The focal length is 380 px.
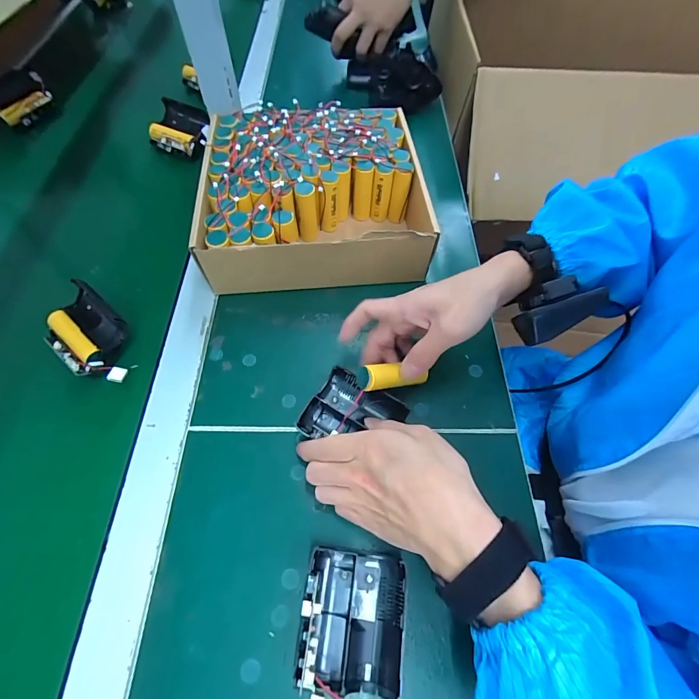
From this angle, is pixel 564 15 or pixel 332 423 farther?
pixel 564 15

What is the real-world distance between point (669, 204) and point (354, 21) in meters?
0.513

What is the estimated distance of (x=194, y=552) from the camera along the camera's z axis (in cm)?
29.9

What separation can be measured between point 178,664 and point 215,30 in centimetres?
60.0

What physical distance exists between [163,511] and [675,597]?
0.340 metres

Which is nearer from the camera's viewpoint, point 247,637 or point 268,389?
point 247,637

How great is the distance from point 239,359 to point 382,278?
0.175m

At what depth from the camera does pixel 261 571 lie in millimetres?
295

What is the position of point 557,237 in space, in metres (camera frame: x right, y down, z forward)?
(0.173, -0.093, 0.312)

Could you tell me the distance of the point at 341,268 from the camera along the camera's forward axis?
0.392 m

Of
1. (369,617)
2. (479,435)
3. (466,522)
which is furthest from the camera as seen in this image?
(479,435)

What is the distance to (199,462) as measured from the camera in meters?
0.330

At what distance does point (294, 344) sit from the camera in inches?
15.24

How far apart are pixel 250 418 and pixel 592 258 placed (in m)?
0.322

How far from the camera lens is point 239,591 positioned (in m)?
0.289

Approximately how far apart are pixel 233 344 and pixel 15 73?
1.971 feet

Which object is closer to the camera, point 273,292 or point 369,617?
point 369,617

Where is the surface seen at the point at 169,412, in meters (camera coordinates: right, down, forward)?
(-0.165, 0.057, 0.347)

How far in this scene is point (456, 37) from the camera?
736 millimetres

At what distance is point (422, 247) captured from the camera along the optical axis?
0.374 metres

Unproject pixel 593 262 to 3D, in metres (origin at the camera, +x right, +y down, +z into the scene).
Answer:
(0.199, -0.071, 0.307)

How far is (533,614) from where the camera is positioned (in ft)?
0.674

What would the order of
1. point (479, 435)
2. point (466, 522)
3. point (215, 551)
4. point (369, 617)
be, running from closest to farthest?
point (466, 522) → point (369, 617) → point (215, 551) → point (479, 435)
